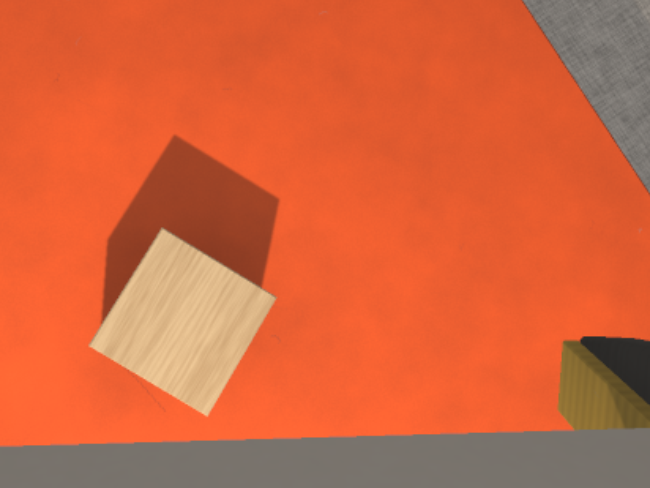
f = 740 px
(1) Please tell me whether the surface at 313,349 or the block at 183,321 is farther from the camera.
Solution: surface at 313,349
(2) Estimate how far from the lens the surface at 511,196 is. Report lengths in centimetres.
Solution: 37.6
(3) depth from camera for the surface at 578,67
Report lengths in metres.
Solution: 1.232
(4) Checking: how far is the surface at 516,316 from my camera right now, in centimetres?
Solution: 37.2
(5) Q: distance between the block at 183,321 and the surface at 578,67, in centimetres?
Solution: 110.2
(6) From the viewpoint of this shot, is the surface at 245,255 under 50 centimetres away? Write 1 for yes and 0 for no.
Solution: 1
